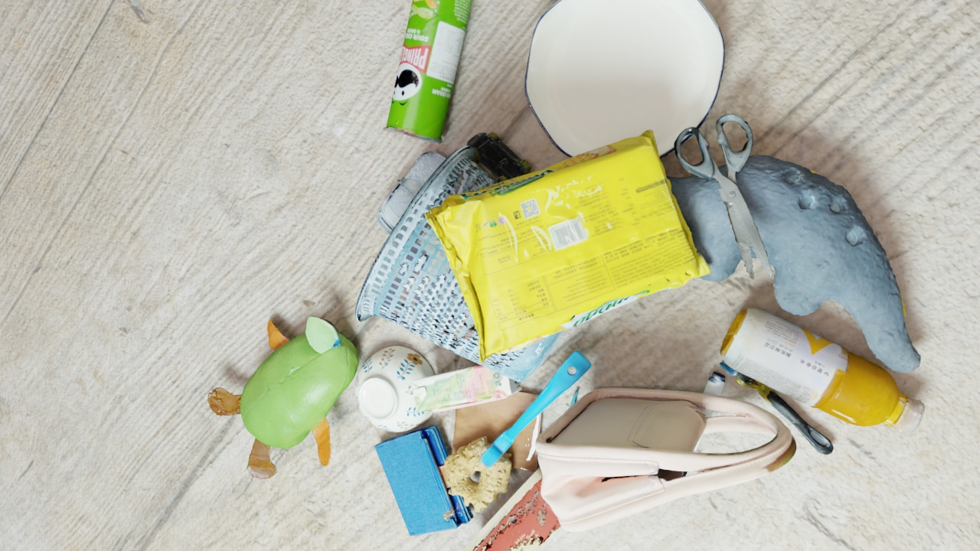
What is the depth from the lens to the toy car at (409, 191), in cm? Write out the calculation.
Opposite edges: (436, 152), (380, 226)
Actual size across the view ≈ 11.5 cm
Size in the image = sqrt((436 - 380)^2 + (226 - 152)^2) = 93 px
Focal length ≈ 700 px
Depth = focal length * actual size / size in the image = 700 * 11.5 / 93 = 86.6 cm
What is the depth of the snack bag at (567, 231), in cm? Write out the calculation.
Opposite edges: (457, 281), (676, 200)
Actual size across the view ≈ 21.9 cm
Size in the image = sqrt((676 - 457)^2 + (281 - 200)^2) = 233 px
Depth = focal length * actual size / size in the image = 700 * 21.9 / 233 = 65.8 cm
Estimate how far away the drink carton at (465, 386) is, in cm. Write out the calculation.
Opposite edges: (415, 403), (515, 382)
Actual size across the view ≈ 12.3 cm
Size in the image = sqrt((515 - 415)^2 + (403 - 382)^2) = 102 px
Depth = focal length * actual size / size in the image = 700 * 12.3 / 102 = 84.4 cm
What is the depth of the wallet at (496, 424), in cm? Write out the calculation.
Opposite edges: (454, 428), (535, 428)
Actual size across the view ≈ 10.1 cm
Size in the image = 535 - 454 = 81 px
Depth = focal length * actual size / size in the image = 700 * 10.1 / 81 = 87.3 cm
